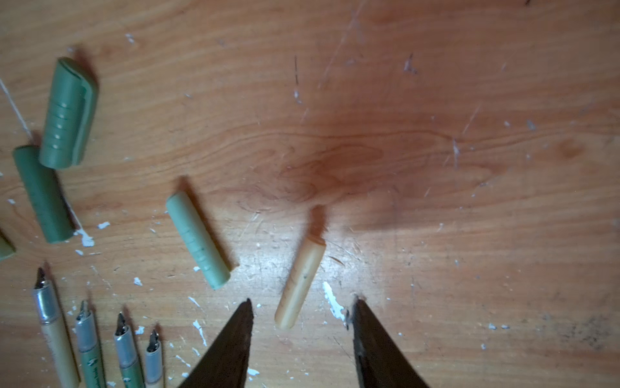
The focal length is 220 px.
Using the bright green pen cap at <74, 91> as the anchor, which vertical direction in the image is the dark green cap at <50, 201>? Answer up or down.
down

moving the gripper 8 cm forward: do the fingertips end up short of the bright green pen cap at <74, 91>?
no

Answer left or right: which side of the bright green pen cap at <74, 91> is the hand on in the photo?
right

From the gripper, is the dark green cap at <50, 201> toward the left or right edge of the image?
left

